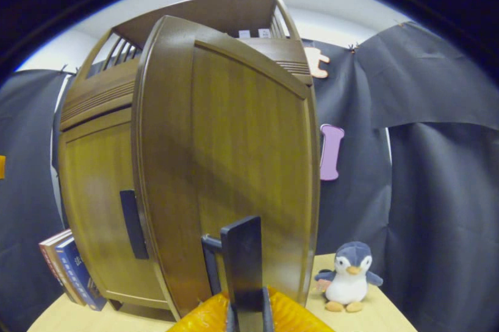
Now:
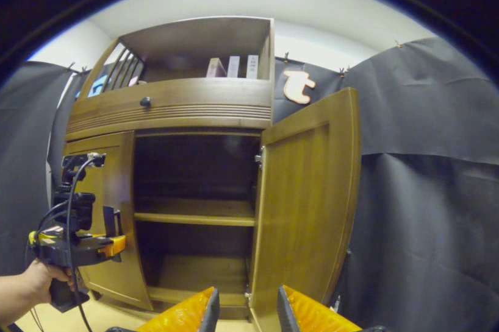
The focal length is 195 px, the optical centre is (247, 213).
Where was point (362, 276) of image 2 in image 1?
[406, 258]
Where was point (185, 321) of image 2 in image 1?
on the gripper
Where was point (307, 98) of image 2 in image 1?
[325, 72]
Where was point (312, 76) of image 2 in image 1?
[324, 52]
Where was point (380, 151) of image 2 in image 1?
[412, 120]
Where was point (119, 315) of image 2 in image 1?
[145, 325]
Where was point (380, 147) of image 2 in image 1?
[412, 117]
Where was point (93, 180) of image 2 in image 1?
[96, 167]
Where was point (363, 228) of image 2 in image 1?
[402, 205]
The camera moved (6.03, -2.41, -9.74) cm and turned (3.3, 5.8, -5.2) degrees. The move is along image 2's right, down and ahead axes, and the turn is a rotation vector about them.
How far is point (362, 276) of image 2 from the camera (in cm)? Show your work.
In image 1: (406, 258)
Lens distortion: too large to triangulate
Depth by eye ≈ 79.5 cm
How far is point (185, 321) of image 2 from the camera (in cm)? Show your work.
In image 1: it moves with the camera, so can't triangulate
Depth by eye ≈ 9.3 cm
